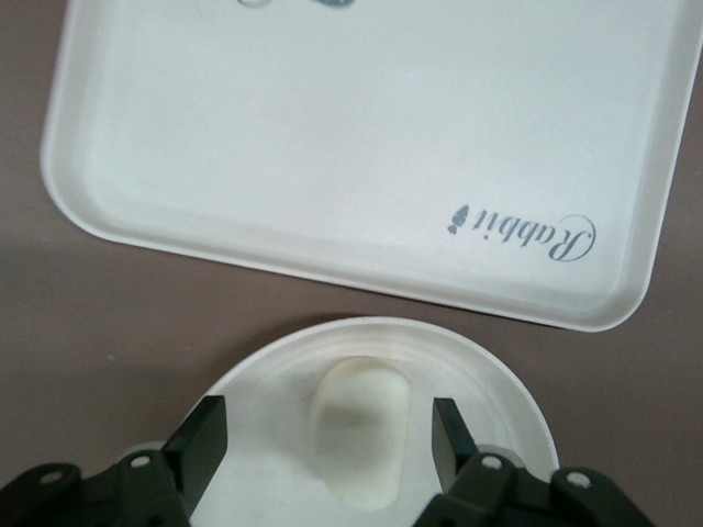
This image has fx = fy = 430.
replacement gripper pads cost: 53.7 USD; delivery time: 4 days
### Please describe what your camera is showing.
Two black gripper fingers are over a round white plate holding a pale, oblong item, next to a white tray with upside-down lettering on a brown surface.

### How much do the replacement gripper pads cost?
53.7 USD

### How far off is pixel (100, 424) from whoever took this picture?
Roughly 200 millimeters

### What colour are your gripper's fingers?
The gripper's fingers are black.

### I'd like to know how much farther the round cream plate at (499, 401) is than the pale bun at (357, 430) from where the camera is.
Roughly 33 millimeters

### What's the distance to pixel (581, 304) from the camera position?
Roughly 238 millimeters

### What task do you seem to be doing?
Picking up or placing a pale, rounded item

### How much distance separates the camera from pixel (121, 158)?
Roughly 192 millimeters

